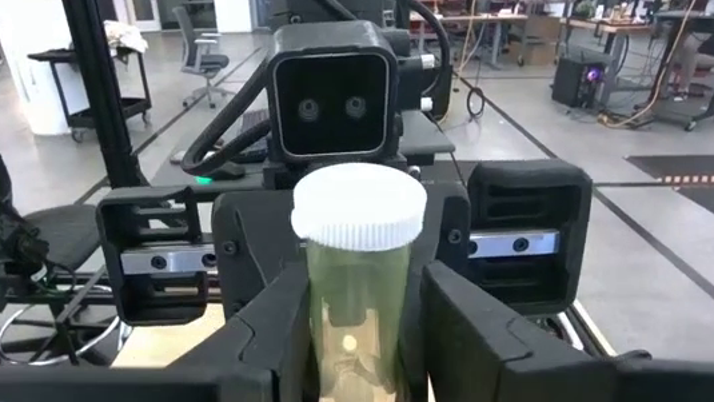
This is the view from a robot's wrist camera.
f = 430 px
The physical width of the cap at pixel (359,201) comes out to 24 millimetres.
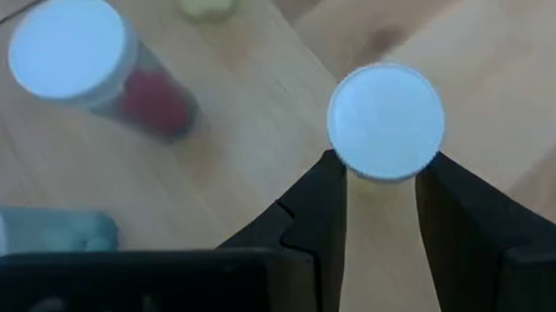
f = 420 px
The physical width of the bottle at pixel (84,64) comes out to 24 millimetres.
